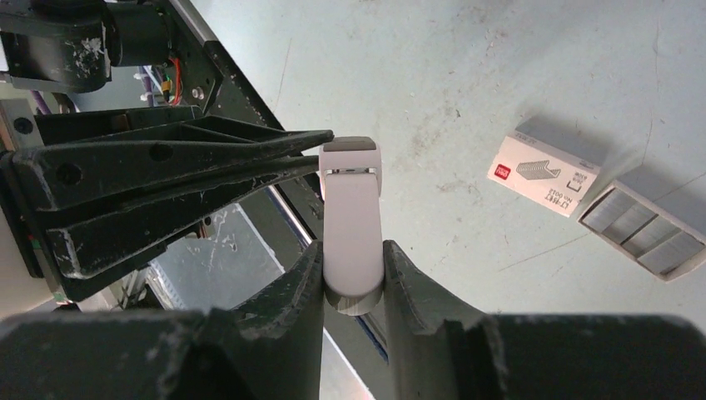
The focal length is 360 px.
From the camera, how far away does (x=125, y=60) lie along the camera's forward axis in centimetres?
37.3

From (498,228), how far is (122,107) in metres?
0.569

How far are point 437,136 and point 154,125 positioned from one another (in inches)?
7.13

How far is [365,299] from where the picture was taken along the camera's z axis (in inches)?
4.85

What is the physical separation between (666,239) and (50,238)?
0.935ft

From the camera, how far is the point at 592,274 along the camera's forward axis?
0.230 meters

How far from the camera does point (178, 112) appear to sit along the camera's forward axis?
0.630ft

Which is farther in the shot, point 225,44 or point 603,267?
point 225,44

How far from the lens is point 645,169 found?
0.639 ft

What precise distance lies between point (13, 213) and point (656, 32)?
0.291 m

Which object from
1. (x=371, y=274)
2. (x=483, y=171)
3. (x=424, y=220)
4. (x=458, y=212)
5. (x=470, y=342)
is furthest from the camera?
(x=424, y=220)

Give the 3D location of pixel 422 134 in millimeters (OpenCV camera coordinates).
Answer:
(50, -49, 268)

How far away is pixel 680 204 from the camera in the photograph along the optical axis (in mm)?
191

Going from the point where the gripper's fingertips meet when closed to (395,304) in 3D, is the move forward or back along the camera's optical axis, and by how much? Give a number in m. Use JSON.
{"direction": "back", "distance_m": 0.063}

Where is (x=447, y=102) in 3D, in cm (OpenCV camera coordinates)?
(6.3, -6.8, 24.9)

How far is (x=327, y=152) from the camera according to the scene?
160mm

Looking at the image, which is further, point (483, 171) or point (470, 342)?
point (483, 171)

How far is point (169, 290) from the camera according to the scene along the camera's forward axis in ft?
2.252

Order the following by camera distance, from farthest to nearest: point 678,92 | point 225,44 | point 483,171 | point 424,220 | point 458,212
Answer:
1. point 225,44
2. point 424,220
3. point 458,212
4. point 483,171
5. point 678,92

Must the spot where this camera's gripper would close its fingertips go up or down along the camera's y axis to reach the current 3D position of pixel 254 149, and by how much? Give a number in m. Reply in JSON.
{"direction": "up", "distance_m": 0.042}

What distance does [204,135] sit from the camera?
7.27 inches

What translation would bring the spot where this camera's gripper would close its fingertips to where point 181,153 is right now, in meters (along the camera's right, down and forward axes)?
(-0.074, -0.038, 0.004)

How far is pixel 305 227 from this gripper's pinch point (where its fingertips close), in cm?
24.3

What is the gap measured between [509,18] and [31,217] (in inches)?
9.84

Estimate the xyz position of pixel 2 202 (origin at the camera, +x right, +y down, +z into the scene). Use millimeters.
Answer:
(-127, 1, 128)

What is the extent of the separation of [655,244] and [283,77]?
0.994ft

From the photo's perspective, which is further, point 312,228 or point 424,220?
point 312,228
